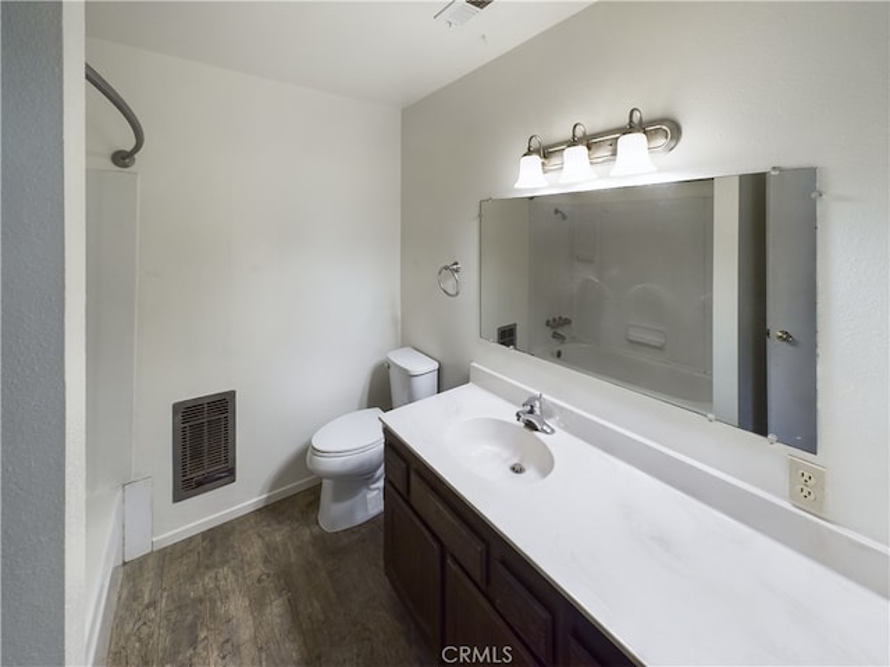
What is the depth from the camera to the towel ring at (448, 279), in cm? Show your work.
Edge pixels: (454, 261), (453, 298)
Actual size across the view ≈ 20.0 cm
Size in pixels = √((454 − 453)² + (298 − 261)²) = 37 px
Focal length ≈ 390 px
Depth = focal length × actual size / size in pixels = 390 × 20.0 / 37 = 210.8 cm
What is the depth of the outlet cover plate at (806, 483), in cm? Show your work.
Edge pixels: (790, 457), (822, 516)
Actual size across the view ≈ 16.7 cm
Size in pixels = √((822 − 790)² + (516 − 457)²) = 67 px
Depth = focal length × actual size / size in pixels = 390 × 16.7 / 67 = 97.2 cm
